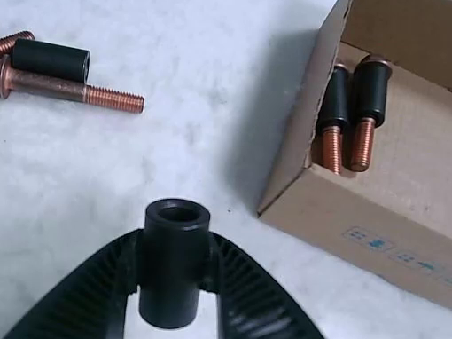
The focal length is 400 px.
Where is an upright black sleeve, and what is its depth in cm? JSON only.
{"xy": [176, 271], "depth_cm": 11.9}
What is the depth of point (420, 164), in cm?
22.7
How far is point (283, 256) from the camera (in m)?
0.184
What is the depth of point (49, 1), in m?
0.233
